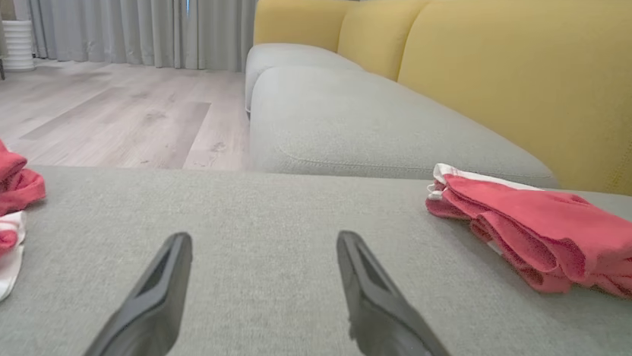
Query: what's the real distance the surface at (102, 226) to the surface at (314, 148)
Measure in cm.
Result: 43.4 cm.
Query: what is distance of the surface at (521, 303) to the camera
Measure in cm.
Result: 27.6 cm.
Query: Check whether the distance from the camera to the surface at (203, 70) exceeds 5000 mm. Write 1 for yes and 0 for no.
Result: 0
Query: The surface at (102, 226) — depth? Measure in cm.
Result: 29.1 cm.
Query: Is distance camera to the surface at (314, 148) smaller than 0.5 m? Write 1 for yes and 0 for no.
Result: 0
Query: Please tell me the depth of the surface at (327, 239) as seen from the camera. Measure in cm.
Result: 31.6 cm.
